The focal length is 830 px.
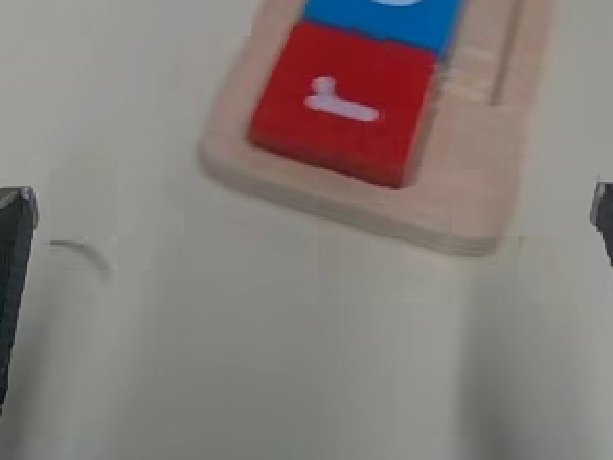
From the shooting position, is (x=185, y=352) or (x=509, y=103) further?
(x=509, y=103)

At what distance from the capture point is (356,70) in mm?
163

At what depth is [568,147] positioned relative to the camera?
0.169 meters

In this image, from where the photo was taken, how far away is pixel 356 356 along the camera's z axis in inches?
5.67

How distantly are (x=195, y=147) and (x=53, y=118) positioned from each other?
0.100ft

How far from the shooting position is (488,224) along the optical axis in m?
0.152

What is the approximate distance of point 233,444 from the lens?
0.444 ft

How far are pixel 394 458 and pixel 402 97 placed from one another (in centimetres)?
6.6

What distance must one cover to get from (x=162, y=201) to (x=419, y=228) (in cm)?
4.8

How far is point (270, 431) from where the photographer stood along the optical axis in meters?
0.137

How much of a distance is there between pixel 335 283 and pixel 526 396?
1.44 inches

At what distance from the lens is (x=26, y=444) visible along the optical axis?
0.437 ft

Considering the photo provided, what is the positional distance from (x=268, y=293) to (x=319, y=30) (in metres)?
0.056

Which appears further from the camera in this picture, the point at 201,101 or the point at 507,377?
the point at 201,101

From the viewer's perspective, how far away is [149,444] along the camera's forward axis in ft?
0.441

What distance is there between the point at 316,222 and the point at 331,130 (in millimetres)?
17

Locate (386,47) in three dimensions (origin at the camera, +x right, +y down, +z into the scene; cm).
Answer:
(1.6, -3.7, 16.6)

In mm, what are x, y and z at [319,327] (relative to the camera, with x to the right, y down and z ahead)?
(2, 17, 146)

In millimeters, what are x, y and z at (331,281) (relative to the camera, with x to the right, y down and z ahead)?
(4, 9, 151)

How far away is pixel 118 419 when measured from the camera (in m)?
0.136

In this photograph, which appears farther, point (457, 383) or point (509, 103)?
point (509, 103)
